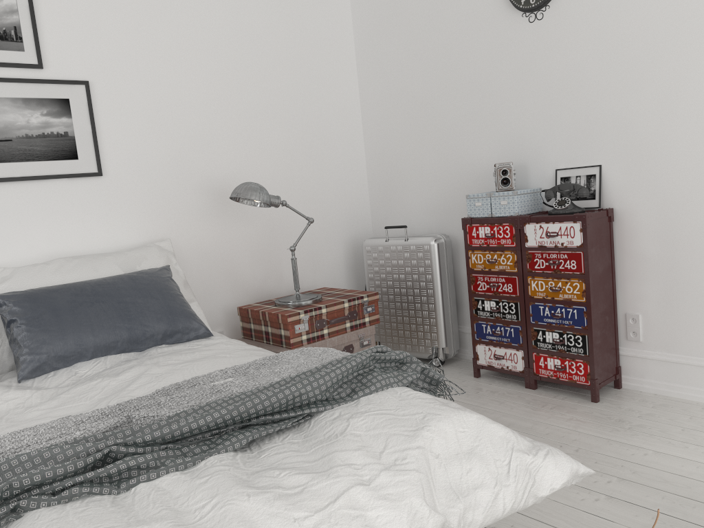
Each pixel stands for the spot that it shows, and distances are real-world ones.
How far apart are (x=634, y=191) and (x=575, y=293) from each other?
22.6 inches

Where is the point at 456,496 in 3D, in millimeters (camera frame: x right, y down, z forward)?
(256, 567, 1486)

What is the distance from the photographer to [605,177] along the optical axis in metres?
3.08

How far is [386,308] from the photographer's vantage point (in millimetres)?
4003

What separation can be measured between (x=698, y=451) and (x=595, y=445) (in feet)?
1.25

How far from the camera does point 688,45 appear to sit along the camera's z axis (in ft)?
8.86

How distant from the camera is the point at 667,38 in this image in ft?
9.06

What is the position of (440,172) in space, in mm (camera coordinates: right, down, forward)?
(564, -581, 3892)

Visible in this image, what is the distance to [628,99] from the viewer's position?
2932 mm

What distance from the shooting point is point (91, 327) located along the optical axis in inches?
99.9

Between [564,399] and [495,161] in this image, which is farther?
[495,161]

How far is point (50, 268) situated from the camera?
2803 mm

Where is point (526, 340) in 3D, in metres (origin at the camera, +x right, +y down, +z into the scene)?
(0.93, 0.41, 3.25)

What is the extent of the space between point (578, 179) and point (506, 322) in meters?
0.84

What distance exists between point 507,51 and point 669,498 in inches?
93.8

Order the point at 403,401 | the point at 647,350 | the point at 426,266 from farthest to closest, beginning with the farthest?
the point at 426,266 → the point at 647,350 → the point at 403,401

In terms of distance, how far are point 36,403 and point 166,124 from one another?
1804 millimetres

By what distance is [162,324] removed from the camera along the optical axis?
272cm

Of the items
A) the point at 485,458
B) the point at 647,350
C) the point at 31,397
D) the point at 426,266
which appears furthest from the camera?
the point at 426,266

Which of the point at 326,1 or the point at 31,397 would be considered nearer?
the point at 31,397

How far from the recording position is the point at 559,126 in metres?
3.23

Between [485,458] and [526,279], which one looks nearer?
[485,458]

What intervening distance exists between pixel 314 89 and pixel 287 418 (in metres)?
2.86
